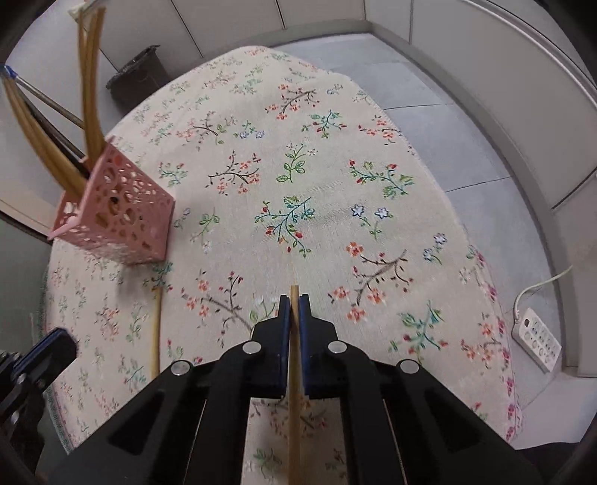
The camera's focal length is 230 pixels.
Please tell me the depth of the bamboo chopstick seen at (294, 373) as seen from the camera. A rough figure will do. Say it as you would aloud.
four inches
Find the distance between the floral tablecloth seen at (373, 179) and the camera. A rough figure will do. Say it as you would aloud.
seven inches
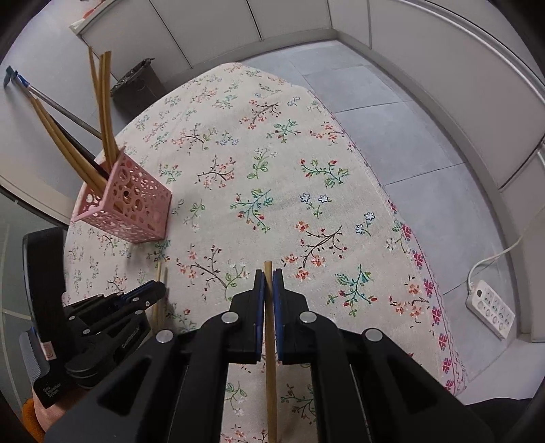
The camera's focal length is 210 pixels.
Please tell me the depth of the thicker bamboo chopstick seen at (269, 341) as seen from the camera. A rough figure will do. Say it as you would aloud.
four inches
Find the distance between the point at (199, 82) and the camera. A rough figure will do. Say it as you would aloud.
fourteen inches
